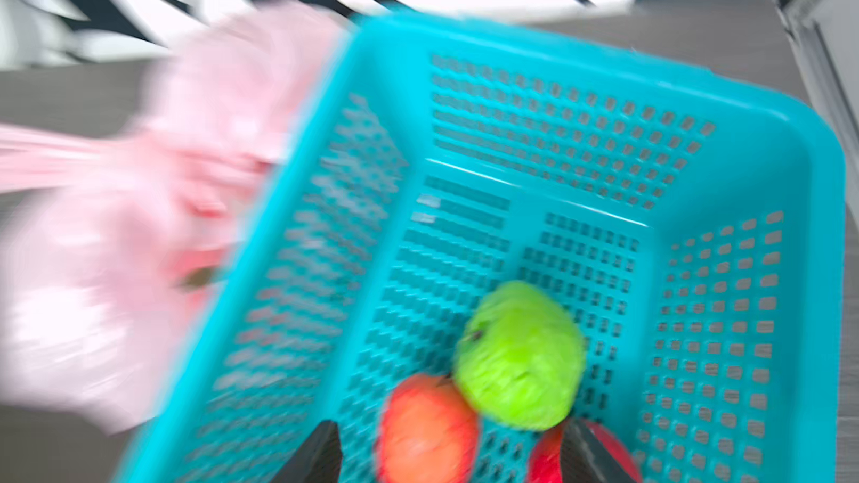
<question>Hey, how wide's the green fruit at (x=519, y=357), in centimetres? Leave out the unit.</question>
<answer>7.0</answer>
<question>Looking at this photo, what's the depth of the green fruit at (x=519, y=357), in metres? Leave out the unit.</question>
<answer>0.192</answer>
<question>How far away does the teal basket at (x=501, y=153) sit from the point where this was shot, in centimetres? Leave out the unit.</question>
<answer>28.2</answer>
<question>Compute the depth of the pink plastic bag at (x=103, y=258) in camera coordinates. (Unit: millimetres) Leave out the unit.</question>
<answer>181</answer>
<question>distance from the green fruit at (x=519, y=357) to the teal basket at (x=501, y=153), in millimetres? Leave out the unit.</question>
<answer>150</answer>
